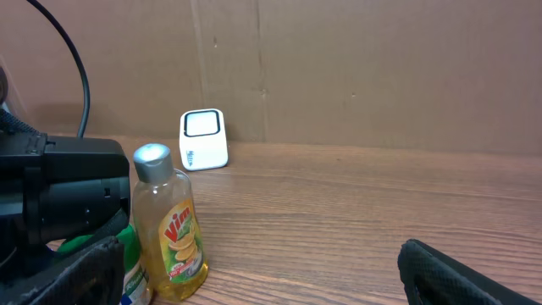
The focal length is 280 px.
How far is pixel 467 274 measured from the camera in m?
0.068

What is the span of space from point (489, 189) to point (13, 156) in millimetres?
585

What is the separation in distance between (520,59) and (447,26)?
0.447ft

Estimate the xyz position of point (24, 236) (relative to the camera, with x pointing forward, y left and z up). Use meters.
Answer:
(0.170, 0.152, -0.053)

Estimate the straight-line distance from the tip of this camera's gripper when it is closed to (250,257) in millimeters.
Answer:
260

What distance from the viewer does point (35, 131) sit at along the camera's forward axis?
20.4cm

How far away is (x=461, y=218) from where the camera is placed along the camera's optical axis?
0.382 meters

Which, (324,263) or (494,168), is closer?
(324,263)

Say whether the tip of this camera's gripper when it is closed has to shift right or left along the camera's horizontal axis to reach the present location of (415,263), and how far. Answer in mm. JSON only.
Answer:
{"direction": "right", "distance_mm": 46}

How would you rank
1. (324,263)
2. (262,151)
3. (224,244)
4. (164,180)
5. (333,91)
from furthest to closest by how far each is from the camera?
(262,151)
(333,91)
(224,244)
(324,263)
(164,180)

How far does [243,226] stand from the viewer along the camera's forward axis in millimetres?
388

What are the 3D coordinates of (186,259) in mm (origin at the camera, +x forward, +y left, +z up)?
(273, 82, -108)

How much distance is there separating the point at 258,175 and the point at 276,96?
0.638ft

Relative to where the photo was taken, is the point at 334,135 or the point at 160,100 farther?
the point at 160,100

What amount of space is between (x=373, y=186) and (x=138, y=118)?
606 millimetres

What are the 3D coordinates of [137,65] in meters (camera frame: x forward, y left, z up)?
(0.661, 0.317, 0.208)

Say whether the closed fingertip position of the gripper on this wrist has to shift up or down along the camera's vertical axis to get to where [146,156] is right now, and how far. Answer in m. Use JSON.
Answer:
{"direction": "up", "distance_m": 0.031}

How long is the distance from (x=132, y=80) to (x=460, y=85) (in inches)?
28.42

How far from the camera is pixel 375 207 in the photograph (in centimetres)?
41.5

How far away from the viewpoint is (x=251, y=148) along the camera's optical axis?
2.059ft

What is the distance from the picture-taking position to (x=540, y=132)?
51.3cm

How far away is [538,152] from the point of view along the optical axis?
529 millimetres

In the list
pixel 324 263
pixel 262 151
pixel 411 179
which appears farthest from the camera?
pixel 262 151

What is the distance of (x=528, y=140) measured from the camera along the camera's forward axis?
0.524m

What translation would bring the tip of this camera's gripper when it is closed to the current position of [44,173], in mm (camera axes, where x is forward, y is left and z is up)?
(78, 142, 21)

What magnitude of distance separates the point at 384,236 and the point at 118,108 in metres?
0.707

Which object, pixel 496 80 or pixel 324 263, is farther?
pixel 496 80
